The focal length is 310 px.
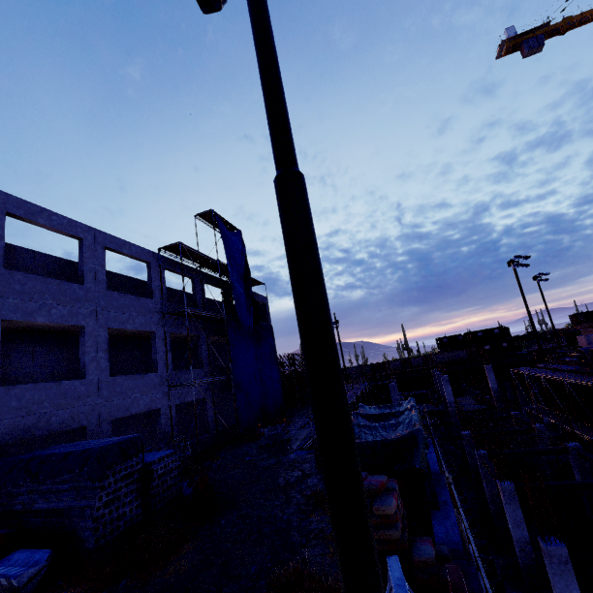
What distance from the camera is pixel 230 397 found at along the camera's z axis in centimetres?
2951

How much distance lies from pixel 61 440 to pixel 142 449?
9.00 m

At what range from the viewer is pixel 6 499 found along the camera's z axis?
869 centimetres

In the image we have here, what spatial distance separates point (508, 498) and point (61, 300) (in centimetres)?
2175

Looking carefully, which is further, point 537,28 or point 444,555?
point 537,28

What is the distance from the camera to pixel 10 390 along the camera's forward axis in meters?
10.2

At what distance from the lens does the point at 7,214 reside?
11.5 meters

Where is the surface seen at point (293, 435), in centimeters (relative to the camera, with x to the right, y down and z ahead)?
(-20, 825, 1830)

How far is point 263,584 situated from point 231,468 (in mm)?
8705

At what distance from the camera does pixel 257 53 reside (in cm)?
367

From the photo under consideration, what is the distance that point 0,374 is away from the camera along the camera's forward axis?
43.8 feet

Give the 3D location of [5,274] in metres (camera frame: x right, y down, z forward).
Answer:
(-10.11, -0.75, 10.87)

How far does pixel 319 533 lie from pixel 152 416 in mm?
16851

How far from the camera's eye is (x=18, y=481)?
8.60m

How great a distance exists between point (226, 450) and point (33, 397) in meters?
10.1

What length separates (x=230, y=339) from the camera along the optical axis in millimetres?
20655

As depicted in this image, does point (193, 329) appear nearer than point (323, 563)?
No

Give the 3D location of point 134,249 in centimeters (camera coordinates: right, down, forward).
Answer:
(-875, -252, 1683)

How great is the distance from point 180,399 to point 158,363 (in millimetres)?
2560

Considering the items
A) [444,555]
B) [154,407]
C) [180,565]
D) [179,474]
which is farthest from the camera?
[154,407]

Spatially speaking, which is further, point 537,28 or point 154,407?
point 537,28

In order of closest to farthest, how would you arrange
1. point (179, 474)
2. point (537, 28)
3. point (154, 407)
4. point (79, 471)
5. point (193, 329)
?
point (79, 471)
point (179, 474)
point (154, 407)
point (193, 329)
point (537, 28)

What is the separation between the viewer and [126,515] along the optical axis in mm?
8446
